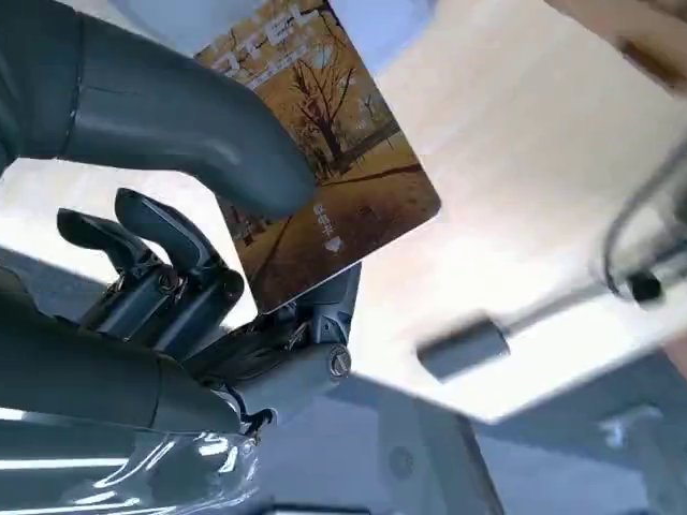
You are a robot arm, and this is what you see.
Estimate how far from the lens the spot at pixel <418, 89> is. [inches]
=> 8.8 in
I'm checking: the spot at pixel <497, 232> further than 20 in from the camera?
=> no
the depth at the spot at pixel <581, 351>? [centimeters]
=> 48.7 cm
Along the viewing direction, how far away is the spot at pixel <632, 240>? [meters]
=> 0.359 m
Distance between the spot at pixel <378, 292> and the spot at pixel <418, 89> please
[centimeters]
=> 15.6 cm
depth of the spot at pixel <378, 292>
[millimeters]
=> 338 mm
